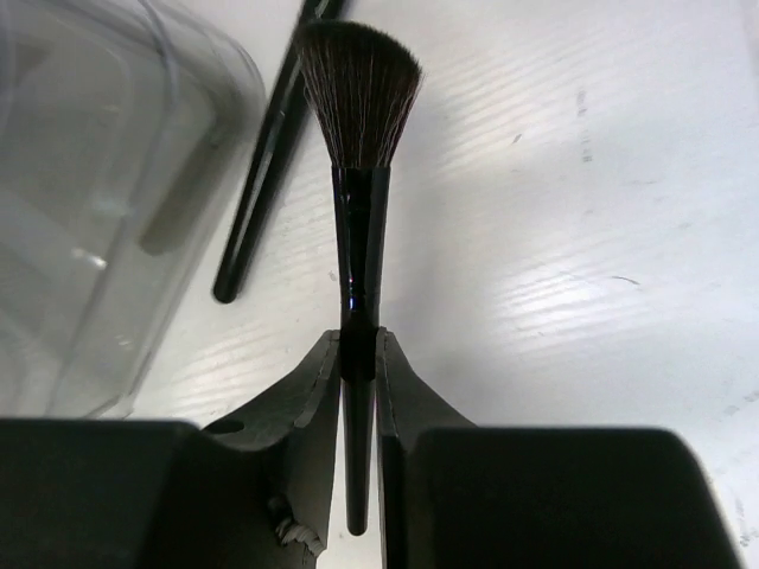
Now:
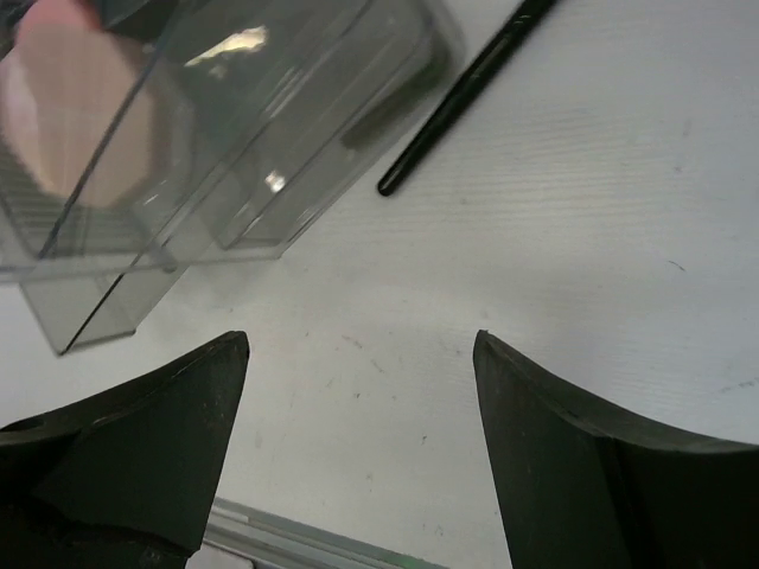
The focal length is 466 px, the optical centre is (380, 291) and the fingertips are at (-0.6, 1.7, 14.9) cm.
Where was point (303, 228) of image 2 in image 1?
[142, 368]
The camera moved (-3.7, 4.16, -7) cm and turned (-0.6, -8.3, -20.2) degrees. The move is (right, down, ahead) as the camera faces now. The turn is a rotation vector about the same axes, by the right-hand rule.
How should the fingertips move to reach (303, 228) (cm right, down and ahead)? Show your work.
Same point in image 1: (142, 368)
Lens distortion: small
With the camera's turn undone = (142, 368) rotated by (0.6, 8.3, 20.2) degrees = (211, 288)
Parallax in x = 211 − 303 = -92 px
Pixels from centre = 211 − 380 = -169 px
Depth = (focal length × move right − pixels from centre × move ahead) ÷ parallax = (466 × (-3.7) − (-169) × (-7)) ÷ (-92) = (-1724.2 − 1183) ÷ (-92) = -2907.2 ÷ (-92) = 31.6 cm
Right of the camera = (x − centre x) × depth ÷ focal length = (303 − 380) × 31.6 ÷ 466 = -5.2 cm
Down from the camera = (y − centre y) × depth ÷ focal length = (228 − 291) × 31.6 ÷ 466 = -4.3 cm
Offset = (right, down, depth) − fingertips = (-5.2, -4.3, 31.6) − (-0.6, 1.7, 14.9) = (-4.6, -6.0, 16.7) cm
Would the fingertips close on that exact spot? no
